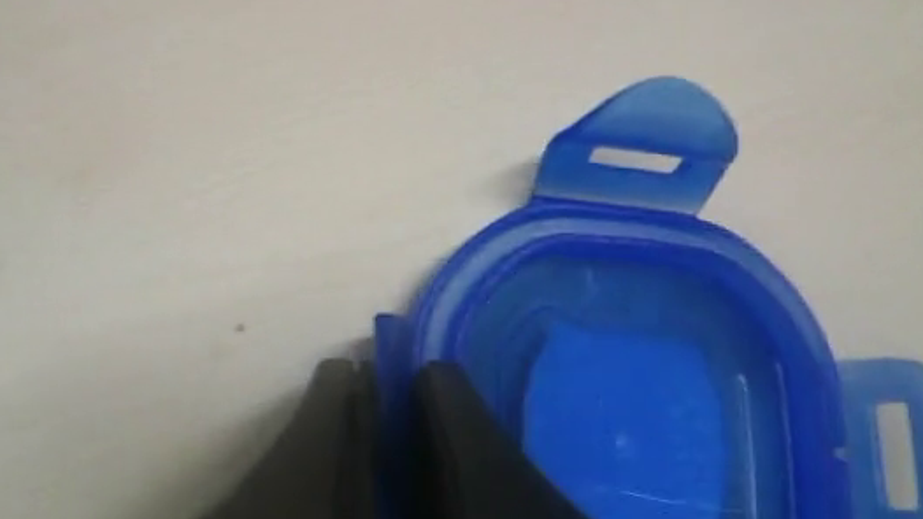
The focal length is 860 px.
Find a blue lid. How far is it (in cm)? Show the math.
Location: (653, 362)
Endpoints: (505, 218), (878, 474)
Size in the image = √((878 - 505)² + (474 - 218)²) = 452 px
Physical size ≈ 8.3 cm
Depth = focal length · physical size / size in the image = 860 · 8.3 / 452 = 15.8 cm
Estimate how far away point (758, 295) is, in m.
0.156
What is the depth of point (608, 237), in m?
0.154
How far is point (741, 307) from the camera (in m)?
0.158
